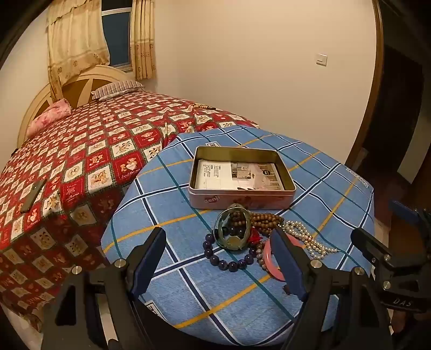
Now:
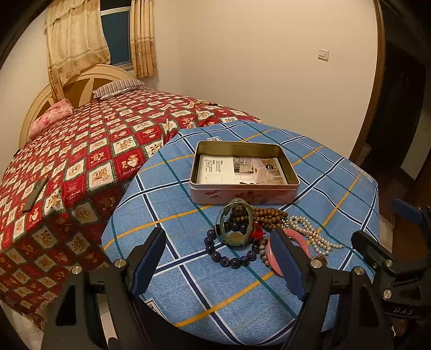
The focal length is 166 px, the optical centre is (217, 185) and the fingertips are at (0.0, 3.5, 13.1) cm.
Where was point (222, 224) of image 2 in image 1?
[220, 229]
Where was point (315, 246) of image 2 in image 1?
[311, 250]
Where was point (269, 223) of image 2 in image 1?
[266, 228]
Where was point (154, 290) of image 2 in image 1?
[154, 293]
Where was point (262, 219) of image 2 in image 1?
[259, 224]
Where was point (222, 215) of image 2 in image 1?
[220, 220]
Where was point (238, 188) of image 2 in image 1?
[235, 193]
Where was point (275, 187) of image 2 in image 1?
[272, 193]
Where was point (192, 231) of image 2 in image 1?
[191, 235]
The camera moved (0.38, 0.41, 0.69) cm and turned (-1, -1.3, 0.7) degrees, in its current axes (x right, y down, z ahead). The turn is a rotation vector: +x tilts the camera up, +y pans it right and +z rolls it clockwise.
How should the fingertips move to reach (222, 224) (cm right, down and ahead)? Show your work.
In image 1: (220, 229)
Lens distortion: small
Without the rotation = (220, 229) rotated by (1, 1.3, -0.7) degrees = (224, 226)
Parallax in x = 224 − 222 = 2 px, too small to triangulate
Estimated depth ≈ 23.7 cm
Right of the camera ≈ 0.8 cm
Down from the camera ≈ 5.7 cm
Offset = (right, down, depth) − fingertips = (0.8, 5.7, 23.7) − (0.0, 3.5, 13.1) = (0.8, 2.2, 10.6) cm
If I closed now, would that point be between the fingertips? no
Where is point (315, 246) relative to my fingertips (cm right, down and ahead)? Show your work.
In image 1: (311, 250)
Lens distortion: too large to triangulate
Estimated depth ≈ 22.1 cm
Right of the camera ≈ 16.0 cm
Down from the camera ≈ 9.9 cm
Offset = (right, down, depth) − fingertips = (16.0, 9.9, 22.1) − (0.0, 3.5, 13.1) = (16.0, 6.4, 9.0) cm
If I closed now, would that point be between the fingertips? no
